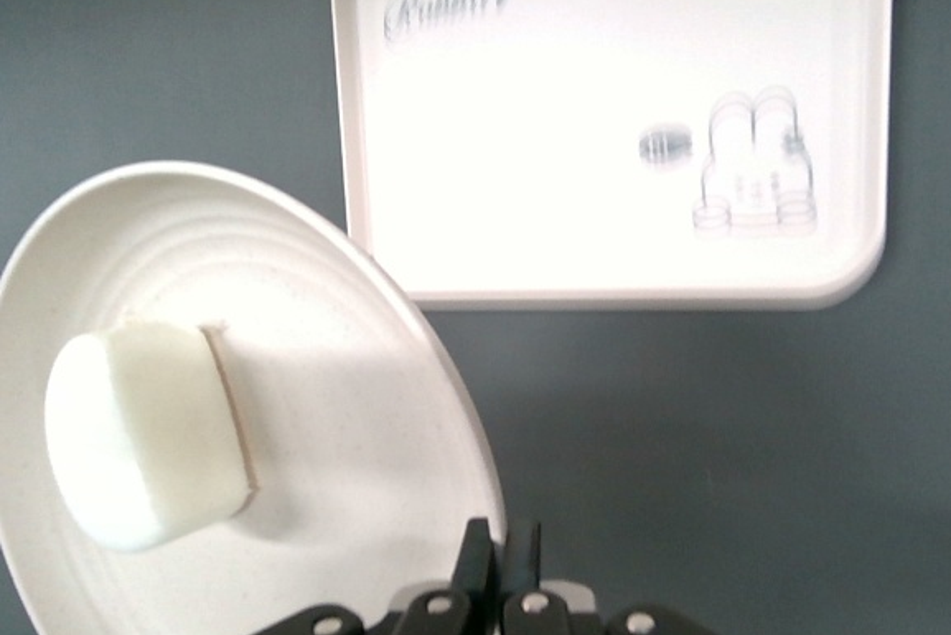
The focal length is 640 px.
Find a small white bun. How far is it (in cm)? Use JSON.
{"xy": [144, 449], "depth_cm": 16.6}
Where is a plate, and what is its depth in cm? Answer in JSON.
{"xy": [365, 436], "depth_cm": 18.6}
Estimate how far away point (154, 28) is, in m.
0.453
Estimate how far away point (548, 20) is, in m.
0.340
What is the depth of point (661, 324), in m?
0.345
